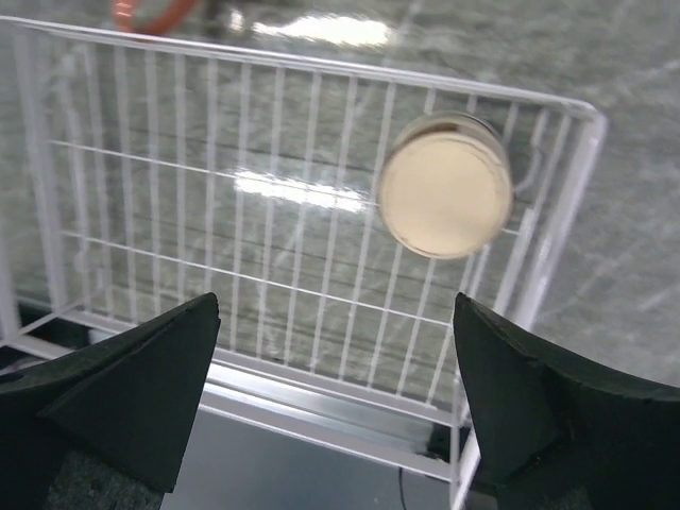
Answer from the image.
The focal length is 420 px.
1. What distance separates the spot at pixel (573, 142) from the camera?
~30.0 centimeters.
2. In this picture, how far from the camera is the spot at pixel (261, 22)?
~32.2 centimeters.
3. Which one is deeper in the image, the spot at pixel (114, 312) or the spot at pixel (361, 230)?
The spot at pixel (114, 312).
